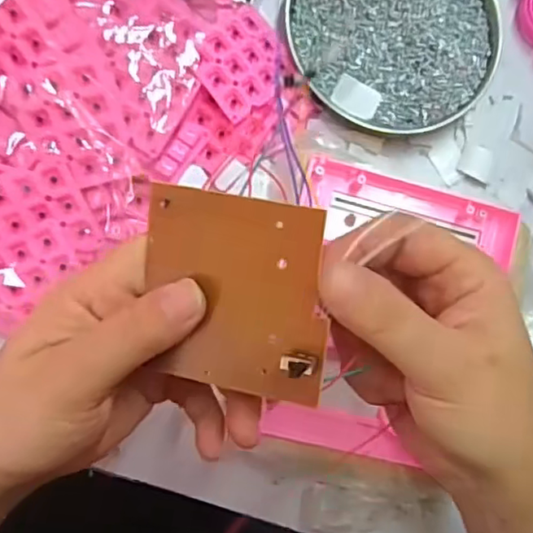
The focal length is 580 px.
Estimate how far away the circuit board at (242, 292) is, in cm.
21.1
